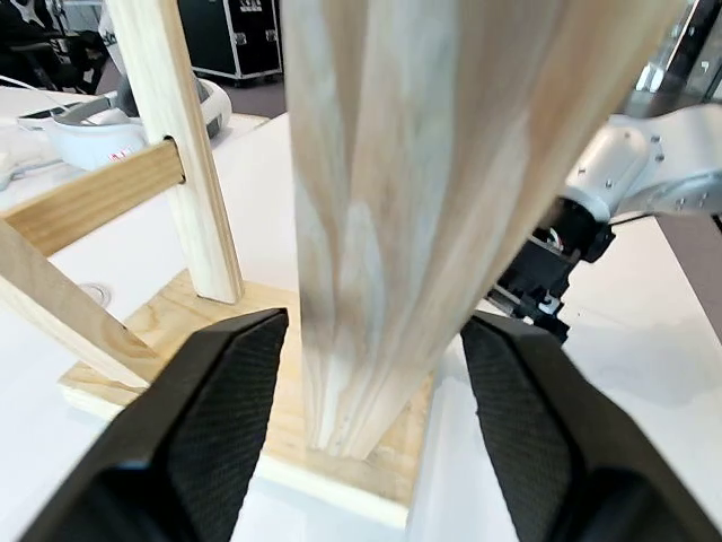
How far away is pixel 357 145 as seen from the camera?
2.60 inches

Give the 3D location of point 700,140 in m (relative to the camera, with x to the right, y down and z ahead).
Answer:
(0.217, -0.102, 0.221)

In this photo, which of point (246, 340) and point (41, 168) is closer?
point (246, 340)

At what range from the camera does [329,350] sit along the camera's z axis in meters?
0.11

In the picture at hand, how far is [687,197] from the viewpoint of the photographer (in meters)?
0.23

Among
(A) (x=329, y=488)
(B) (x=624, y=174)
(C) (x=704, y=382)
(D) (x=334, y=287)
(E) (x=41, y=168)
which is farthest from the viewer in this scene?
(E) (x=41, y=168)

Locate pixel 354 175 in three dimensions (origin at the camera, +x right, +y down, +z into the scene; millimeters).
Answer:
(-3, -25, 69)

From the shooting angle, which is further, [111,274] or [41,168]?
[41,168]

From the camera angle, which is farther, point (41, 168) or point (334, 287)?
point (41, 168)

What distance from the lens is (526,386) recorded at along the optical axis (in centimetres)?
6.1

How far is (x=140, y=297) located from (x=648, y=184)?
1.307 feet

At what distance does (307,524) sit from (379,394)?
0.11m

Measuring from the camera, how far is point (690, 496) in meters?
0.04

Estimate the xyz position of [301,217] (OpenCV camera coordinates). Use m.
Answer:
(-0.016, -0.019, 0.080)

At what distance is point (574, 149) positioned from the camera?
62 mm

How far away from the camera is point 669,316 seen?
0.33 metres

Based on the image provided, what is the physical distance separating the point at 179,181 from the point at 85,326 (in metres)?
0.11

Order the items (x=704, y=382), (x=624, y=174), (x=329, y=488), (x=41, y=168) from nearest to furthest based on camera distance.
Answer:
(x=329, y=488)
(x=624, y=174)
(x=704, y=382)
(x=41, y=168)

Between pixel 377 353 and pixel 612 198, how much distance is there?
0.21 metres

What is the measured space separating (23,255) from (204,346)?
0.411 ft

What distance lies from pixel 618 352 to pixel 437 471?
0.20m

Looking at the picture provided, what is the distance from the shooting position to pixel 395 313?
0.09m

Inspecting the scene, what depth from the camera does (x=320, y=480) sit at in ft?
0.59
